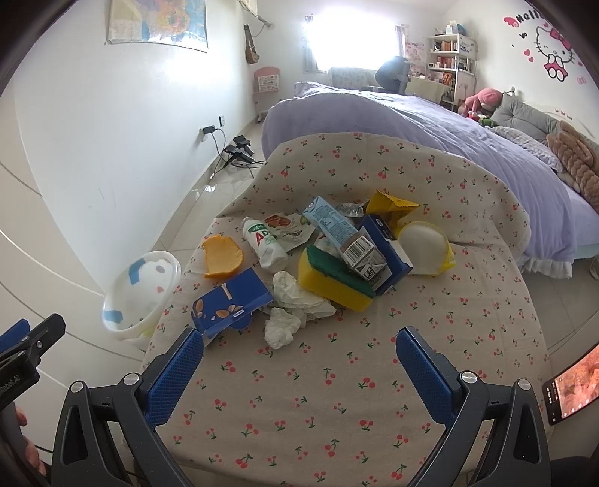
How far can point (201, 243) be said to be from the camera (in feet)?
1.263

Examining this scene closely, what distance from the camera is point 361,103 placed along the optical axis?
308mm

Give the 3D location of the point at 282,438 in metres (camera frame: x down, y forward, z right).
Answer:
(0.172, 0.179, -0.019)

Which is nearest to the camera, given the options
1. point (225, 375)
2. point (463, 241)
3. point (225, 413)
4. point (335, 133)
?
point (225, 413)

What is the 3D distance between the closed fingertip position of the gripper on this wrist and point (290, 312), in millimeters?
130

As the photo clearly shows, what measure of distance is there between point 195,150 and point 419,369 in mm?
1410

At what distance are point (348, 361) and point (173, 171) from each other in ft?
3.590

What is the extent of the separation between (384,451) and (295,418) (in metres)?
0.098

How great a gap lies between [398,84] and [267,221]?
7.443 ft

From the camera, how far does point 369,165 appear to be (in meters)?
0.314

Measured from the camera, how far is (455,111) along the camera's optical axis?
6.328 feet

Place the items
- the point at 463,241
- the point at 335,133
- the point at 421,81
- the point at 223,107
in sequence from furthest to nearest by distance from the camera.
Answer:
the point at 421,81, the point at 223,107, the point at 463,241, the point at 335,133

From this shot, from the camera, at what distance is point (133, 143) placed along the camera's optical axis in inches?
23.36

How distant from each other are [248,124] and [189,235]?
1.901m

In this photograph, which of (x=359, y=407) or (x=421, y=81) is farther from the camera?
(x=421, y=81)

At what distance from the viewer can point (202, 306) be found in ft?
0.883

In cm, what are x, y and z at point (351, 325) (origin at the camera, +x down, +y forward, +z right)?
(7.4, 26.6, 6.0)

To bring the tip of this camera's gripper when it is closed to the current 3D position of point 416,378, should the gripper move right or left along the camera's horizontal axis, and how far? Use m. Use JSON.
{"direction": "right", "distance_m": 0.048}

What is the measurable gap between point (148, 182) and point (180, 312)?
73.9 cm

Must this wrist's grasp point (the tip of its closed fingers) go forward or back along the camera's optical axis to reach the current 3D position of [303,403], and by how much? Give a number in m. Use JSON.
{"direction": "forward", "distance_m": 0.076}

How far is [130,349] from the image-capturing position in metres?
0.487

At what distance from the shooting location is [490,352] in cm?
21.2

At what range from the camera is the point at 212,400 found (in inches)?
8.11

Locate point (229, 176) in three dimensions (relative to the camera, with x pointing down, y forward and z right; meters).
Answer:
(-0.560, 1.353, -0.462)

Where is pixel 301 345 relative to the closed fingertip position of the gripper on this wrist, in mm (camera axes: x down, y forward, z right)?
(57, 123, -1)

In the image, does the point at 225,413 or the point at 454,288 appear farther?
the point at 454,288

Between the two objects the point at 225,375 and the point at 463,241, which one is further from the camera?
the point at 463,241
